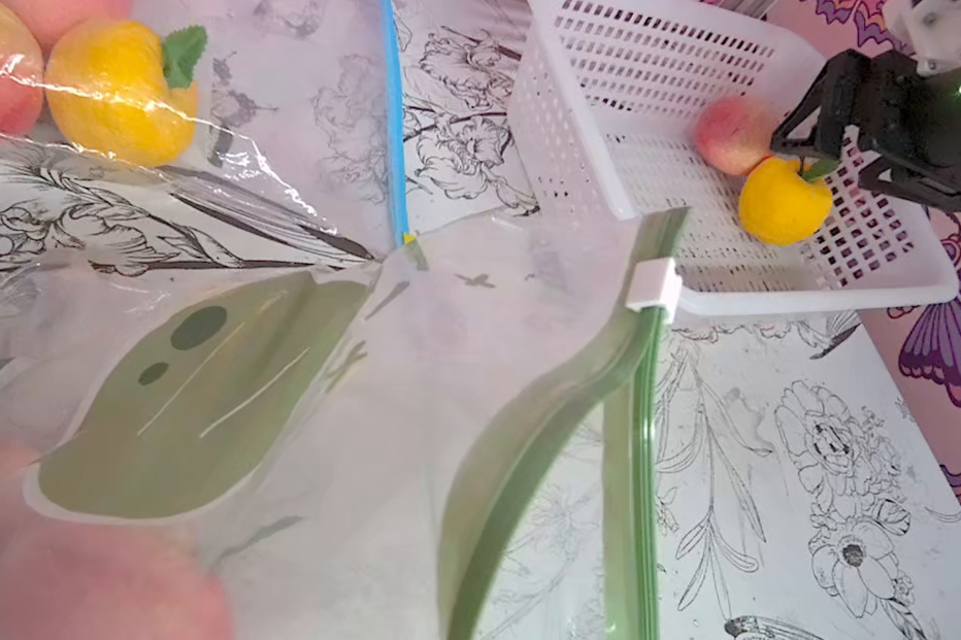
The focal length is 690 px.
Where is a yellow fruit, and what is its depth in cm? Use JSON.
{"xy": [783, 204], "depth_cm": 58.6}
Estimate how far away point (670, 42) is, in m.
0.577
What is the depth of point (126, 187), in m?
0.384
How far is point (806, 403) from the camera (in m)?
0.568
